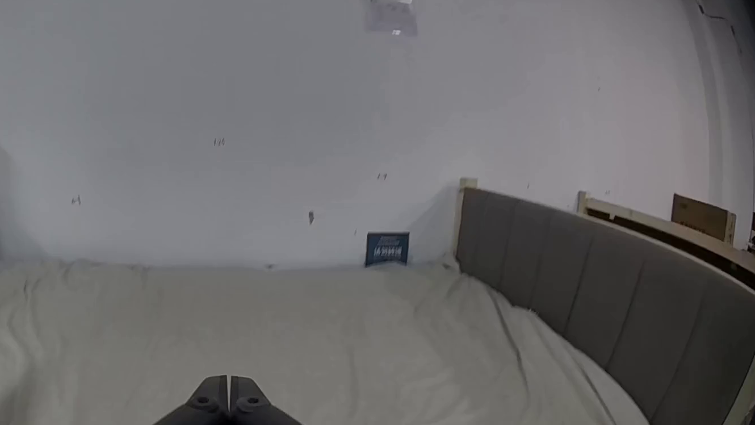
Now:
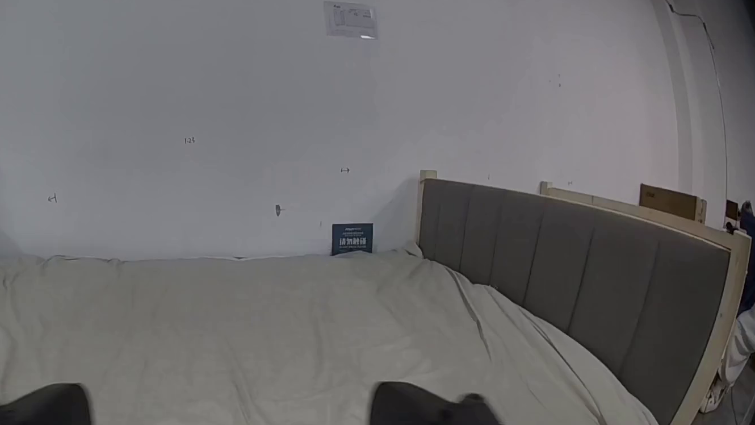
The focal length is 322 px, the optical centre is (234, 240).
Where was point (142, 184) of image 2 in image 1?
[169, 188]
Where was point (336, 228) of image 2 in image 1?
[371, 237]
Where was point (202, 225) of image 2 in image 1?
[231, 231]
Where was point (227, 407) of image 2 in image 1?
out of view
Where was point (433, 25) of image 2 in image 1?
[473, 23]
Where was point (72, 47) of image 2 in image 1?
[95, 44]
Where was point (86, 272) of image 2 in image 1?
[109, 279]
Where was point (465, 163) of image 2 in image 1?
[505, 171]
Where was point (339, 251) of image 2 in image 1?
[373, 262]
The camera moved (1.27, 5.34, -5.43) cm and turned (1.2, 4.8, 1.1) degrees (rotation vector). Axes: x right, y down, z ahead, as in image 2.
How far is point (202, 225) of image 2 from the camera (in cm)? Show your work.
Match in image 1: (231, 231)
Lens distortion: small
With the camera's turn undone = (231, 231) rotated by (-1.2, -4.8, -1.1) degrees = (204, 238)
Shift in y = 238 − 225 = 13 px
Pixels from centre = 238 − 240 = -2 px
Depth = (focal length × move down − pixels from centre × move ahead) / shift = (322 × 5.34 − (-2) × (-5.43)) / 13 = (1719.48 − 10.86) / 13 = 1708.62 / 13 = 131.4 cm
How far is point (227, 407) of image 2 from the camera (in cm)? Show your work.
Match in image 1: out of view, so can't triangulate
Depth ≈ 45.5 cm
